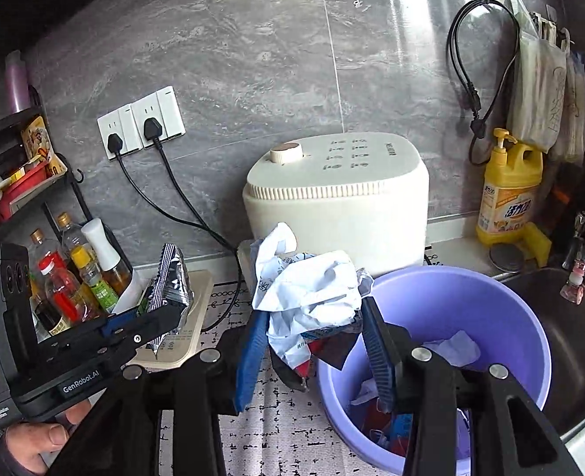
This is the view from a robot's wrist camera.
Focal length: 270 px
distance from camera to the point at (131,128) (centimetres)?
About 38.1cm.
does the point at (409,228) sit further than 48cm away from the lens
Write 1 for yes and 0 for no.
0
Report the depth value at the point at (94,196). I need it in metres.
0.457m.
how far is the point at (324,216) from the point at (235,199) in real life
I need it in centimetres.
About 28.1cm.
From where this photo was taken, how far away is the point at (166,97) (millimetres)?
Close to 359mm.
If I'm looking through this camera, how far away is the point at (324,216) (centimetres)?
That's 23.0cm.
